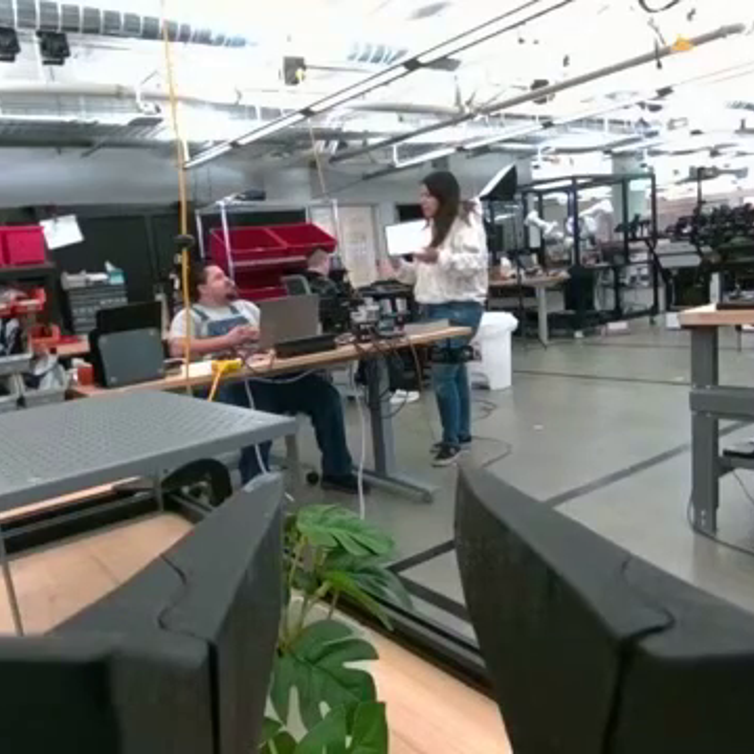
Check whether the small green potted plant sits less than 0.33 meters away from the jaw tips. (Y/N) Y
